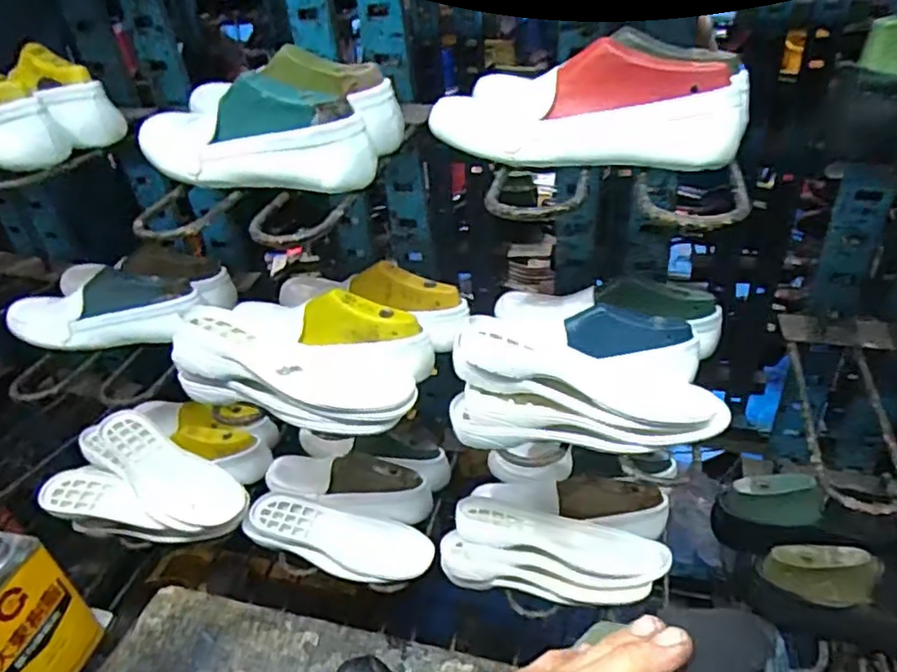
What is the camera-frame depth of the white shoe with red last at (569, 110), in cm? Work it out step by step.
Edges: (432, 108), (748, 112)
Actual size across the line of sight ≈ 25.8 cm
Apparent size = sqrt((748 - 432)^2 + (112 - 108)^2) = 316 px
Focal length ≈ 640 px
Distance = focal length * actual size / apparent size = 640 * 25.8 / 316 = 52.3 cm
